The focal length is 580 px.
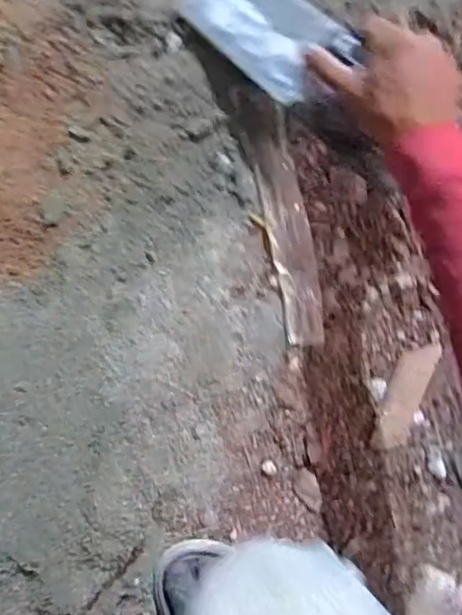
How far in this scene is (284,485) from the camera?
651 mm

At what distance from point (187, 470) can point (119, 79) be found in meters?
0.413

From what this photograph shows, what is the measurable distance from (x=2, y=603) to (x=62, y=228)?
381 mm

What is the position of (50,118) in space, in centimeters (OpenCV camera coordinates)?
(-18.3, -19.2, 57.9)

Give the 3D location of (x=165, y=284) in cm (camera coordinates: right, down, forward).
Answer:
(-6.8, -2.3, 59.5)

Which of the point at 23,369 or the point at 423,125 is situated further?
the point at 23,369

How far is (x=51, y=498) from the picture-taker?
56.4 cm

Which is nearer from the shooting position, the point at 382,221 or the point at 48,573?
the point at 48,573

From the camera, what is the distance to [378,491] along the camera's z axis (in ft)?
2.177

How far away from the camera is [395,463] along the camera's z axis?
2.173 feet

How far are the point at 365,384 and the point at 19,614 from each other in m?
0.437

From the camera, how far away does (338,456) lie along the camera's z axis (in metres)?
0.655

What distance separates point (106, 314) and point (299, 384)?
0.224m

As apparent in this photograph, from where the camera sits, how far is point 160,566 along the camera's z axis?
60.3 centimetres

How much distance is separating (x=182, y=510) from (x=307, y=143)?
41.9 centimetres

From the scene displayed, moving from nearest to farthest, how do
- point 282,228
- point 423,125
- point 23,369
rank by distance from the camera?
point 423,125 < point 23,369 < point 282,228

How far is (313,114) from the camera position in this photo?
0.556m

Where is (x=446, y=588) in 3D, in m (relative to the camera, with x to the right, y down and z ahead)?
(0.248, 0.325, 0.680)

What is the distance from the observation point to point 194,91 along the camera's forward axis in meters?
0.593

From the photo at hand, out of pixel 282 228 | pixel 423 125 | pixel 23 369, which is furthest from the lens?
pixel 282 228

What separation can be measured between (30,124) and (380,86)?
1.110ft

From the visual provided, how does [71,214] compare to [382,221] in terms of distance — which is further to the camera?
[382,221]

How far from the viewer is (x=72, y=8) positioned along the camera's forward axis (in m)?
0.570
